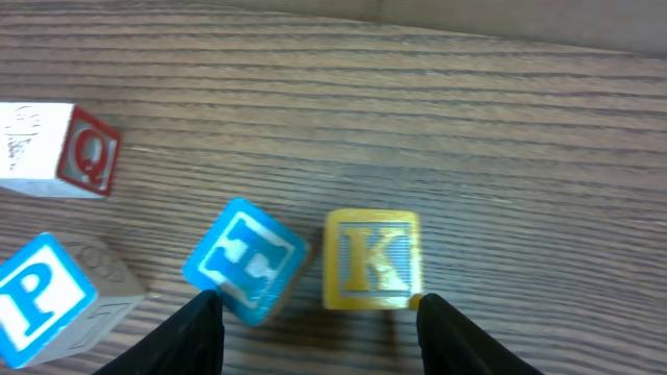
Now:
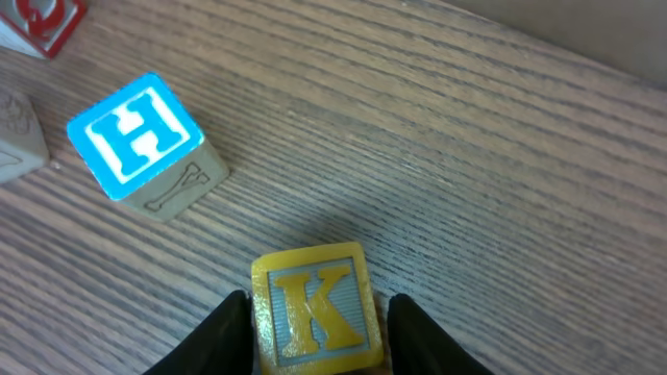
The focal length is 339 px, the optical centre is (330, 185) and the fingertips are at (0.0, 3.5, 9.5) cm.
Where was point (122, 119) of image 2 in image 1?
[227, 248]
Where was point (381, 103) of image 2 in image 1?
[421, 145]
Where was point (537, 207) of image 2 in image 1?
[583, 197]
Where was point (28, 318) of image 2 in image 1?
out of view
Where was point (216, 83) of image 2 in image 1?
[267, 171]
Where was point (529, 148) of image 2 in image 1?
[560, 145]
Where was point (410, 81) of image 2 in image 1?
[437, 116]
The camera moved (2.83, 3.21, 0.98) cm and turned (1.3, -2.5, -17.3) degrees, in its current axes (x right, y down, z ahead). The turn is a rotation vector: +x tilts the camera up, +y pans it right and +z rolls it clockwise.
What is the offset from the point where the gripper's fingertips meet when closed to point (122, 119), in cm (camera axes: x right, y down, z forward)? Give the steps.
Same point in image 1: (227, 248)
Lens distortion: small
With the camera's turn undone = (227, 248) rotated by (-1.3, 2.5, 17.3) degrees = (227, 224)
Parallax in x = 227 − 122 = 105 px
Pixels from centre = 227 − 330 = -103 px
Depth = (focal length × move right − pixels from centre × move ahead) ÷ parallax = (339 × 2.83 − (-103) × 0.98) ÷ 105 = (959.37 − (-100.94)) ÷ 105 = 1060.31 ÷ 105 = 10.1 cm
Right of the camera = (x − centre x) × depth ÷ focal length = (122 − 330) × 10.1 ÷ 339 = -6.2 cm
Down from the camera = (y − centre y) × depth ÷ focal length = (119 − 185) × 10.1 ÷ 339 = -2.0 cm
Offset = (right, down, depth) − fingertips = (-6.2, -2.0, 10.1) − (0.0, 3.5, 9.5) = (-6.2, -5.5, 0.6) cm
Between the fingers? no
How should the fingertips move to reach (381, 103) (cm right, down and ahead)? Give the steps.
Same point in image 1: (421, 145)
Lens distortion: small
With the camera's turn undone = (421, 145) rotated by (-1.3, 2.5, 17.3) degrees = (443, 184)
Parallax in y = 184 − 103 = 81 px
Pixels from centre = 184 − 185 = -1 px
Depth = (focal length × move down − pixels from centre × move ahead) ÷ parallax = (339 × 3.21 − (-1) × 0.98) ÷ 81 = (1088.19 − (-0.98)) ÷ 81 = 1089.17 ÷ 81 = 13.4 cm
Right of the camera = (x − centre x) × depth ÷ focal length = (381 − 330) × 13.4 ÷ 339 = 2.0 cm
Down from the camera = (y − centre y) × depth ÷ focal length = (103 − 185) × 13.4 ÷ 339 = -3.2 cm
Offset = (right, down, depth) − fingertips = (2.0, -3.2, 13.4) − (0.0, 3.5, 9.5) = (2.0, -6.7, 3.9) cm
Between the fingers? no
